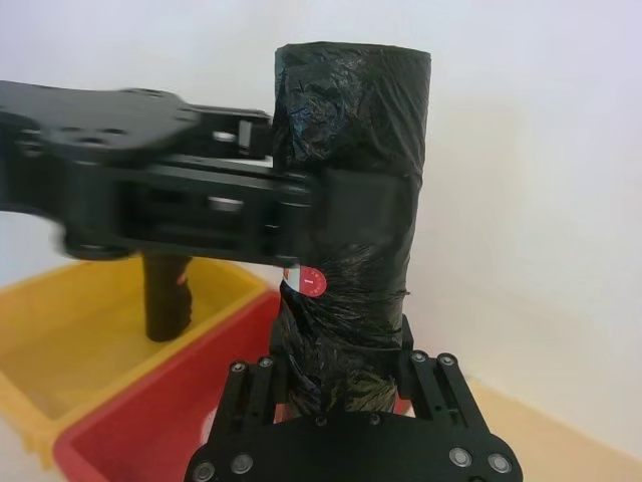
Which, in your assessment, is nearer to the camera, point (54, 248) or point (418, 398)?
point (418, 398)

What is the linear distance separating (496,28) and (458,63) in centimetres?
3.1

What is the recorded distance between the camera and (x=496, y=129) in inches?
11.21

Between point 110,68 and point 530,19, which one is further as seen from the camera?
point 110,68

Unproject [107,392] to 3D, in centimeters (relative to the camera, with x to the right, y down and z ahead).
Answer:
(-15.7, 11.0, 28.6)

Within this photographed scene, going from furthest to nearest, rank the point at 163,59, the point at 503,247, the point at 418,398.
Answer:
the point at 163,59
the point at 503,247
the point at 418,398

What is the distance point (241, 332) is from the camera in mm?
394

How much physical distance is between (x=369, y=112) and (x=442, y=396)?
0.097m

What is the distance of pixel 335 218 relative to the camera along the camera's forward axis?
10.6 centimetres

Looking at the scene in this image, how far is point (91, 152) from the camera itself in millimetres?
75

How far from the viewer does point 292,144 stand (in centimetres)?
11.2

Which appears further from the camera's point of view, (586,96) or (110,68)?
(110,68)

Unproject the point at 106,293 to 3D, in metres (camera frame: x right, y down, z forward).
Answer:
(-0.248, 0.060, 0.450)

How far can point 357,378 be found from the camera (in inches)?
5.82

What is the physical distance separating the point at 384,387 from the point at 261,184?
0.098 meters

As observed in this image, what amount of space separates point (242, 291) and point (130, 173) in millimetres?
384

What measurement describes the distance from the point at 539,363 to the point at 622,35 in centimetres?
24.5

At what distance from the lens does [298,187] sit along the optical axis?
0.098 m

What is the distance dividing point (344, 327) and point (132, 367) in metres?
0.335

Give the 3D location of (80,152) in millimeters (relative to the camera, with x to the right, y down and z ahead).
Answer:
(-46, -17, 74)

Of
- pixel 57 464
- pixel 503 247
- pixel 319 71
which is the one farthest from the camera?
pixel 503 247

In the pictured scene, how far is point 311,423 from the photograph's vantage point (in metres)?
0.113

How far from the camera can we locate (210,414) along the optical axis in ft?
1.180
